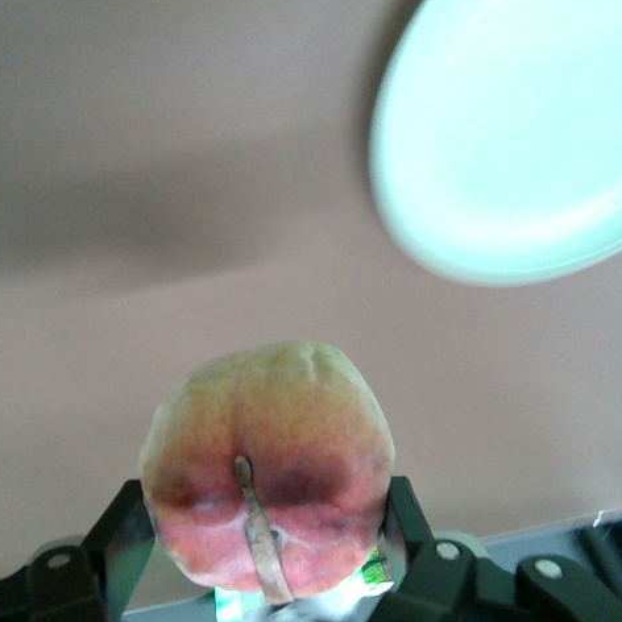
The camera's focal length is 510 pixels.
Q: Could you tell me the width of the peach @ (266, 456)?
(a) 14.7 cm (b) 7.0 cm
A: b
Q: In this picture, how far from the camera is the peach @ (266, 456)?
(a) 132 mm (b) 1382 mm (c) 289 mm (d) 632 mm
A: a
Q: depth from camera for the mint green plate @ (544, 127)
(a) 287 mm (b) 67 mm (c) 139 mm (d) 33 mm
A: a
